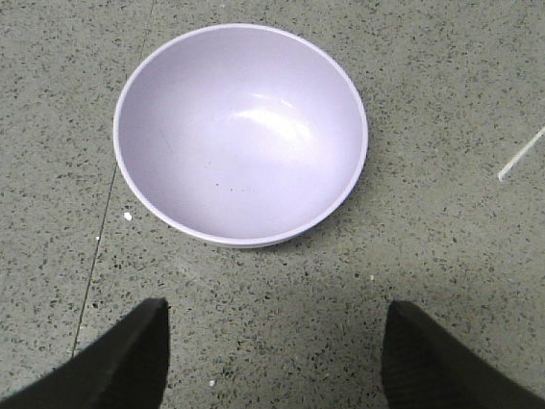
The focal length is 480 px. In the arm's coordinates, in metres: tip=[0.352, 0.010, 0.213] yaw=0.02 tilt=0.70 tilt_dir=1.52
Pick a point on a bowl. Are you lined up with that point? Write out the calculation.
Bowl: at (240, 127)
Spot straight below the gripper: (258, 357)
Offset right in the image ≈ -0.014 m
Offset up in the image ≈ 0.139 m
Image right, in the arm's axes = (cos(yaw), sin(yaw)) = (cos(0.02), sin(0.02)) = (1.000, 0.020)
Image up, in the arm's axes = (-sin(yaw), cos(yaw)) = (-0.020, 1.000)
Move = offset right × image right + offset up × image up = -0.014 × (1.000, 0.020) + 0.139 × (-0.020, 1.000) = (-0.017, 0.139) m
Target = tip + move = (0.352, 0.010) + (-0.017, 0.139) = (0.335, 0.149) m
Distance to move = √((-0.017)² + 0.139²) = 0.140 m
Lined up (within 0.02 m)? 0.140 ≥ 0.02, so no
